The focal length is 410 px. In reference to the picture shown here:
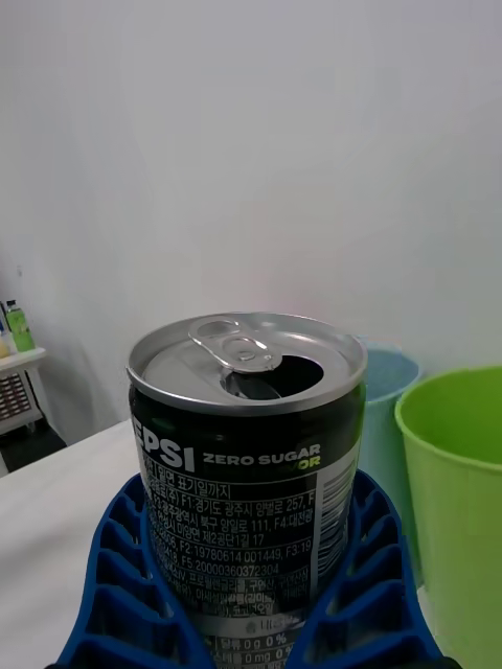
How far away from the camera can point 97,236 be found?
1.06 meters

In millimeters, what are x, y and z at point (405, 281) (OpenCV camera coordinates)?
(172, -61, 445)

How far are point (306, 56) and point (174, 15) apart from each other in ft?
0.90

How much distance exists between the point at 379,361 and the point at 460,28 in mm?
317

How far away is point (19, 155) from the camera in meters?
1.33

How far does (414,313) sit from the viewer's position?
44.9 centimetres

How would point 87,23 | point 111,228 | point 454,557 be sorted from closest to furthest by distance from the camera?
point 454,557
point 87,23
point 111,228

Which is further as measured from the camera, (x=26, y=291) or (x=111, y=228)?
(x=26, y=291)

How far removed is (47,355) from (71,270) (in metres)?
0.90

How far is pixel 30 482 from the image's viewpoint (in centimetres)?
82.2

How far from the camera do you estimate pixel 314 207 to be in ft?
1.67

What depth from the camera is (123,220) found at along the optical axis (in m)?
0.92

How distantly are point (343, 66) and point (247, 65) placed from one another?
154 mm

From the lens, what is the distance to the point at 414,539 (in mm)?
400

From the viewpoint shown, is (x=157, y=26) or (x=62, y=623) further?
(x=157, y=26)

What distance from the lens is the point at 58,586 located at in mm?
526

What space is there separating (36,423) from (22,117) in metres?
1.77

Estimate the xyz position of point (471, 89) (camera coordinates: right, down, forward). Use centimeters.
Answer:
(18.9, -20.9, 34.2)

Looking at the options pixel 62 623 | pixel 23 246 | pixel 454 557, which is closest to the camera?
pixel 454 557

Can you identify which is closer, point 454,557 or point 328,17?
point 454,557

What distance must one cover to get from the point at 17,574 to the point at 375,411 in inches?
21.64

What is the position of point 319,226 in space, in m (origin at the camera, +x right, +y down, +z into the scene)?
(0.091, -0.138, 0.511)

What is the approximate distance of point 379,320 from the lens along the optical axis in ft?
1.60
